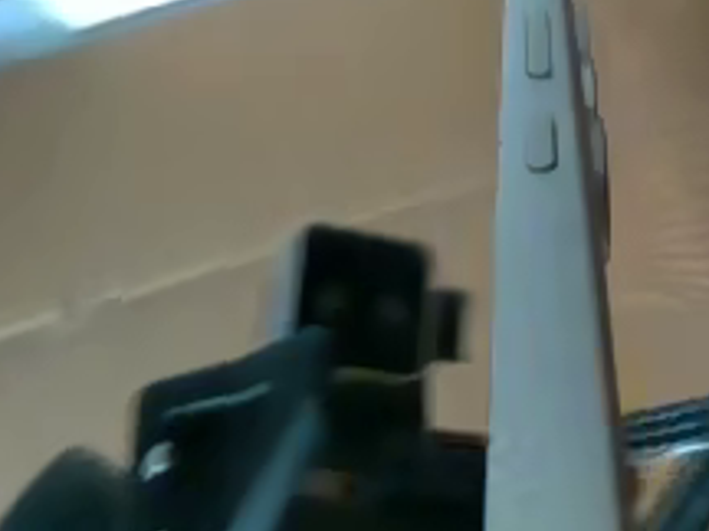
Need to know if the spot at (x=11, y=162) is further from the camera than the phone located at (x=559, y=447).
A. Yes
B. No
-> A
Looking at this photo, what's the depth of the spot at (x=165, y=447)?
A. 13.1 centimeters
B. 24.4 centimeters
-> B
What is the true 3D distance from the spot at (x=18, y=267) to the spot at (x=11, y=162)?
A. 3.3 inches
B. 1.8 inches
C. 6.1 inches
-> A
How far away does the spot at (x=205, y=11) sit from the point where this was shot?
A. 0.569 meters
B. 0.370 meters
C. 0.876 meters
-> C
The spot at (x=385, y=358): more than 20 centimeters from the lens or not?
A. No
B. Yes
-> B
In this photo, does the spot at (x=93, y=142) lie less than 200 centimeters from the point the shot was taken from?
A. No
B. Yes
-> B
